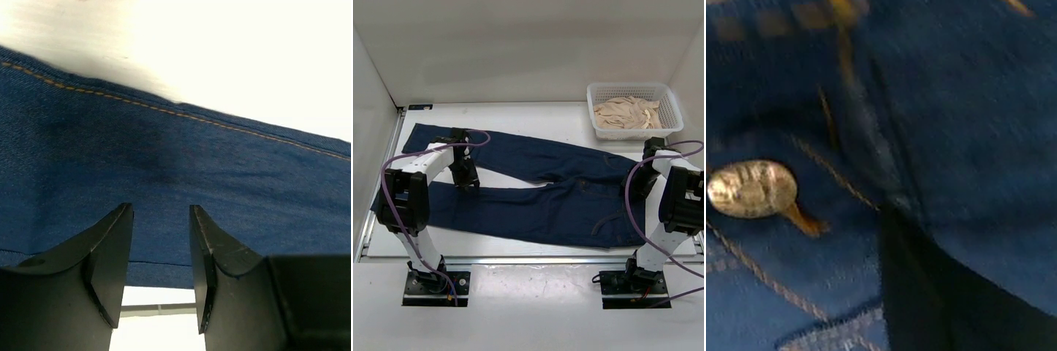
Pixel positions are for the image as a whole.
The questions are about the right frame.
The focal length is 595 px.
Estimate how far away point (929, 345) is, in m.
0.083
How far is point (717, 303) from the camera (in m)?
0.161
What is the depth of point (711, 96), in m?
0.118
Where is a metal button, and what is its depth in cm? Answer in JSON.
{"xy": [752, 189], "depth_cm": 12.9}
